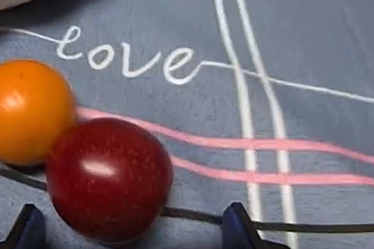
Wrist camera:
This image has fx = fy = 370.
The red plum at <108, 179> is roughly 4 cm across.
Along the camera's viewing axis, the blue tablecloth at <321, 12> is 21 cm out.
